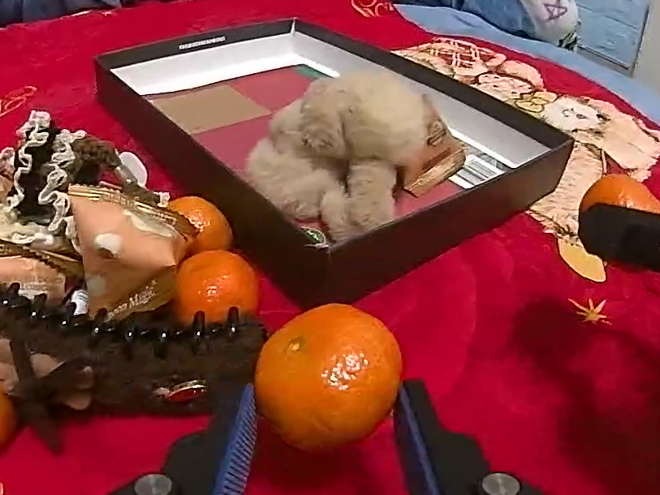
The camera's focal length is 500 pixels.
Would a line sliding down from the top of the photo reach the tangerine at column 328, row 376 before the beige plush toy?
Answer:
no
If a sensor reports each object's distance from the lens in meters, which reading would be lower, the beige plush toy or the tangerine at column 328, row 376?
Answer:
the tangerine
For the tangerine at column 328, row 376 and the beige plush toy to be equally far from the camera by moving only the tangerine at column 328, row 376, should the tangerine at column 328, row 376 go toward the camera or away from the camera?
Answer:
away from the camera
